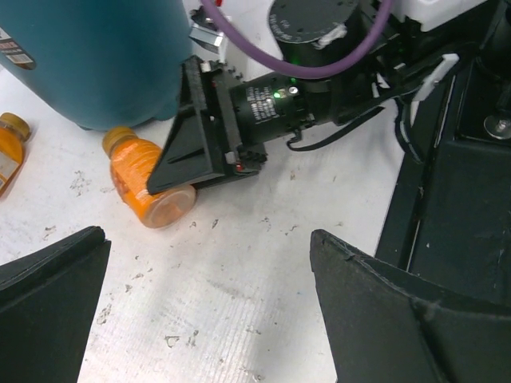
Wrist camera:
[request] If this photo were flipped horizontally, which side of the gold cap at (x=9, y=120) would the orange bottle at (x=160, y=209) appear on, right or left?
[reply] left
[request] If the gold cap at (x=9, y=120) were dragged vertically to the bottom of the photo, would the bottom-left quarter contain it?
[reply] yes
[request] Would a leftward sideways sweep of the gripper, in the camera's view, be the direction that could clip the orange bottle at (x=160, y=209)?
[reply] yes
